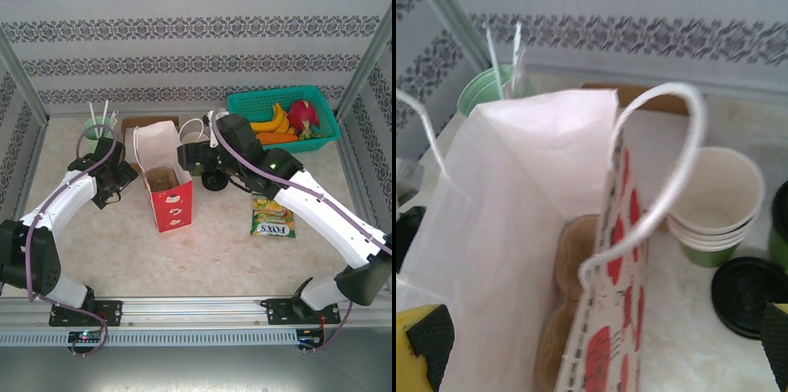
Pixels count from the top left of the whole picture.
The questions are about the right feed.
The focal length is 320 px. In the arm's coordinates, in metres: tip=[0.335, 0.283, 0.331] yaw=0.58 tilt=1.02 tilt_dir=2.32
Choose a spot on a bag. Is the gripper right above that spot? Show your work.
Bag: pixel (532, 212)
Spot straight below the gripper: (679, 374)
Error right in the image ≈ -0.130 m
Error up in the image ≈ 0.151 m
Image right, in the arm's axes = (cos(yaw), sin(yaw)) = (cos(0.58), sin(0.58)) = (0.836, 0.548)
Image up, in the arm's axes = (-sin(yaw), cos(yaw)) = (-0.548, 0.836)
Move = error right × image right + error up × image up = -0.130 × (0.836, 0.548) + 0.151 × (-0.548, 0.836) = (-0.191, 0.055) m
Target = tip + move = (0.335, 0.283) + (-0.191, 0.055) = (0.144, 0.338) m
Length of the move = √((-0.191)² + 0.055²) = 0.199 m
Lined up (within 0.02 m)? 0.199 ≥ 0.02, so no
